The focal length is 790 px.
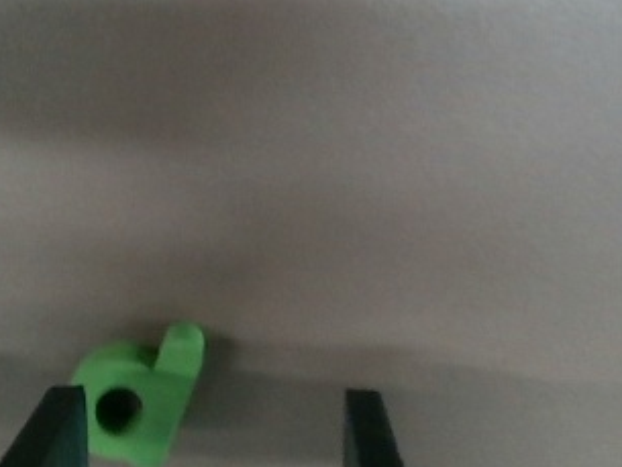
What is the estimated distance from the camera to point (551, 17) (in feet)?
0.514

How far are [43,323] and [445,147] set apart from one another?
9.4 centimetres

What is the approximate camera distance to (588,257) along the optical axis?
0.173 metres

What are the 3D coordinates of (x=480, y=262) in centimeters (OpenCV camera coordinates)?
(3.6, 0.6, 17.2)

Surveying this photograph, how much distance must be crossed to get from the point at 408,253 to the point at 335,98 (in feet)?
0.121

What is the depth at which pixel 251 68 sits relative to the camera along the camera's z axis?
157mm

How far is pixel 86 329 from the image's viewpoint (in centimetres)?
17.3

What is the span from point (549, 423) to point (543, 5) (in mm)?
93

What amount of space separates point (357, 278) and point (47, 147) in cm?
7.1

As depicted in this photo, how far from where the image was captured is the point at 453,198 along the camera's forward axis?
16.8 centimetres

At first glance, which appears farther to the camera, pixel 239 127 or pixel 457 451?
pixel 457 451

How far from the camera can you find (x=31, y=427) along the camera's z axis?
5.53 inches

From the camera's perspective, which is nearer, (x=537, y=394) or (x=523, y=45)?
(x=523, y=45)

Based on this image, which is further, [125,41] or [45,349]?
[45,349]

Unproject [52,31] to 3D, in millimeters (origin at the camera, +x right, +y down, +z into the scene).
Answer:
(-52, -40, 153)

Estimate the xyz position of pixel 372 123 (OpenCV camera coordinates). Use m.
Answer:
(0.012, -0.023, 0.162)

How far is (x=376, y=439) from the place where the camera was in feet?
0.457

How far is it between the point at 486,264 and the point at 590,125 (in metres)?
0.036

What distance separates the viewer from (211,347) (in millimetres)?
176

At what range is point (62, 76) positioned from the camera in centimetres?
15.5

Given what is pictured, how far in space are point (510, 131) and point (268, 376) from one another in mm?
74
